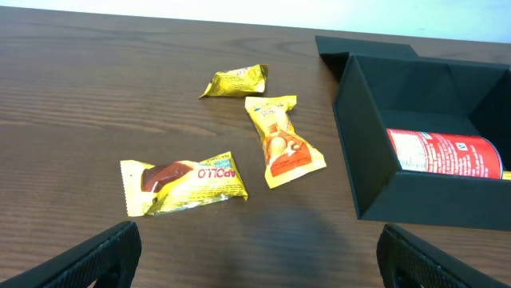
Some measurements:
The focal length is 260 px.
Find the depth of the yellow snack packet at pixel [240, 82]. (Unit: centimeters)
35.8 cm
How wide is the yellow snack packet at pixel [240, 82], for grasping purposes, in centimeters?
3.6 cm
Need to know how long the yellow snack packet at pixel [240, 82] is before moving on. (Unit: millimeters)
85 mm
